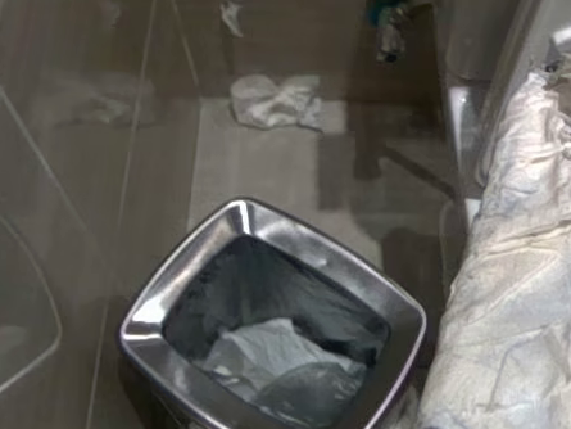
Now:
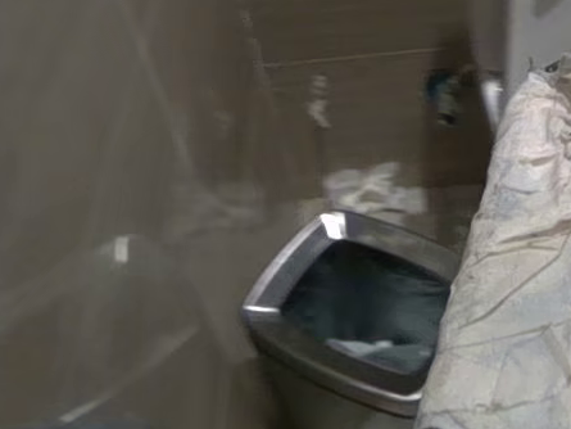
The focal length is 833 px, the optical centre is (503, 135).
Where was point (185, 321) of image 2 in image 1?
[44, 385]
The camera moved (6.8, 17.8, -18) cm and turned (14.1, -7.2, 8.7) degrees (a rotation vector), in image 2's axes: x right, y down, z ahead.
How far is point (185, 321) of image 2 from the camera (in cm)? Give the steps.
Same point in image 1: (44, 385)
Lens distortion: too large to triangulate
Depth ~ 69.3 cm
